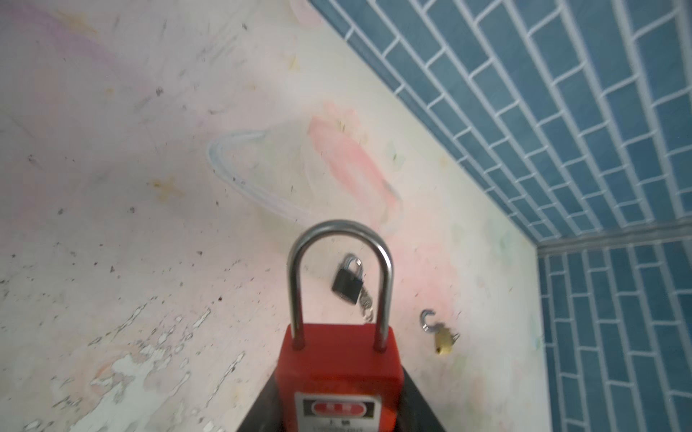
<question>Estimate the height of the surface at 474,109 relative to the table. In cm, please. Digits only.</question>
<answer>6.9</answer>
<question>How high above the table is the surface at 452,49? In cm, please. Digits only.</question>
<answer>9.4</answer>
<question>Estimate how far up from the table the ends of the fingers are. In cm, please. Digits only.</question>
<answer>15.1</answer>
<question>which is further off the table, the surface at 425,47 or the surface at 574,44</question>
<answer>surface at 574,44</answer>
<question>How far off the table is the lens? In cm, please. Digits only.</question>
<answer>23.7</answer>
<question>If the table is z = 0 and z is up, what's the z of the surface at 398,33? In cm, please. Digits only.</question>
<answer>4.9</answer>
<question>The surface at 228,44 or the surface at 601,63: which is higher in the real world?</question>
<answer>surface at 601,63</answer>
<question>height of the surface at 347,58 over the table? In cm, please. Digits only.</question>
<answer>0.0</answer>
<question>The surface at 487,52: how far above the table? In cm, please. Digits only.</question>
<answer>12.7</answer>
